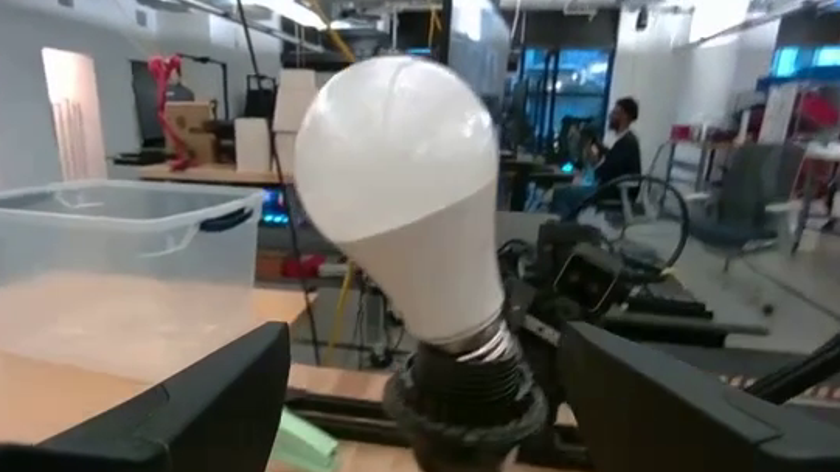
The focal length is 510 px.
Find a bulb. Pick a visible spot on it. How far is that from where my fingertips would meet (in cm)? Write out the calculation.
Where the fingertips would meet: at (431, 347), depth: about 11.0 cm
Bulb: at (396, 146), depth: about 13.2 cm
Forward = object depth - fingertip depth = 13.2 - 11.0 = 2.2 cm
Right of the fingertips: about -0.7 cm
Down from the fingertips: about -4.9 cm
Distance = sqrt(forward^2 + right^2 + down^2) = sqrt(2.2^2 + (-0.7)^2 + (-4.9)^2) = 5.4 cm
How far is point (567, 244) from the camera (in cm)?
49.8
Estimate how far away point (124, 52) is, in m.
5.299
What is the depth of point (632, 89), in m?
5.269
